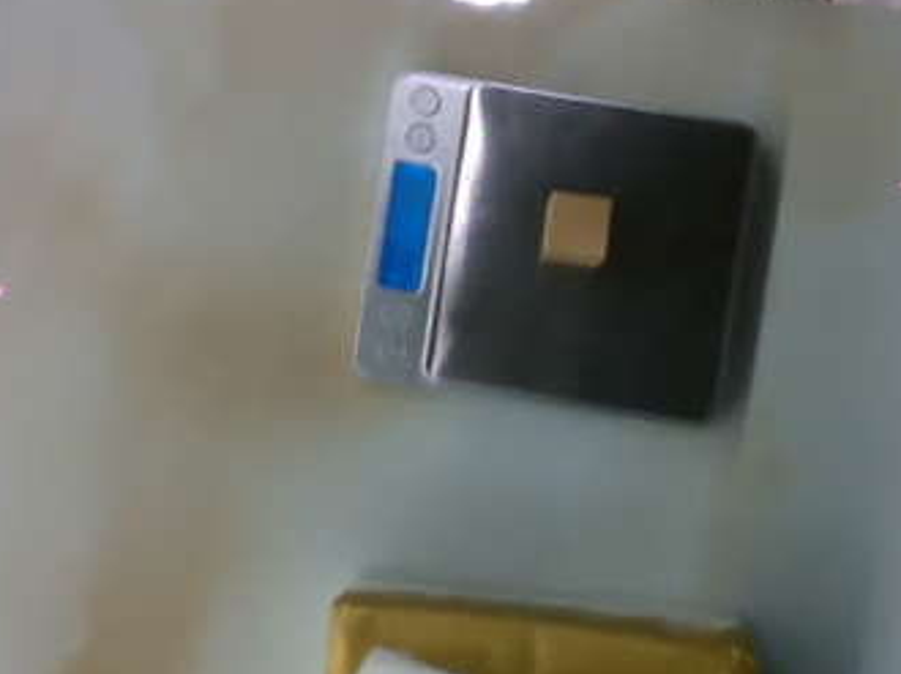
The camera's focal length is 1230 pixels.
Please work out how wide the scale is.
12.5 cm
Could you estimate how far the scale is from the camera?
40.8 cm
